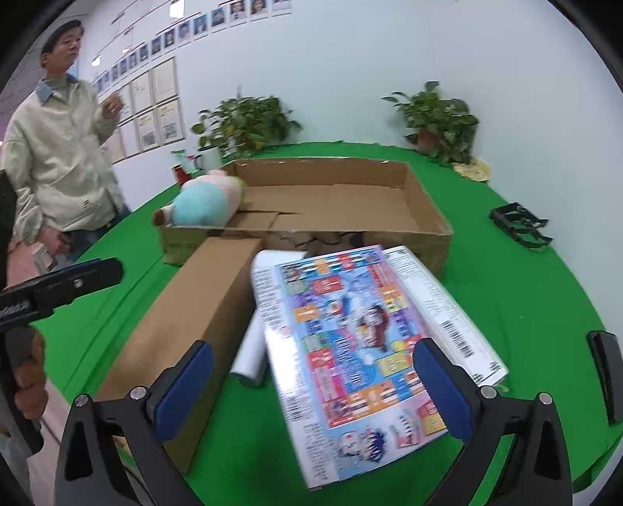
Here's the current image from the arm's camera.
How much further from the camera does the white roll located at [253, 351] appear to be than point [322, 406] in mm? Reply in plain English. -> I'd say 60 millimetres.
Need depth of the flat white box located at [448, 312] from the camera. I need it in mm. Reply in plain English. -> About 198 millimetres from the camera.
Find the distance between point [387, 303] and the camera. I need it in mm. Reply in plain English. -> 219 millimetres or so.
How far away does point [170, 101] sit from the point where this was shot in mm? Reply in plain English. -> Roughly 1416 millimetres.
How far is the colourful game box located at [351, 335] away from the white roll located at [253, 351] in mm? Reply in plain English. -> Estimated: 93 millimetres.
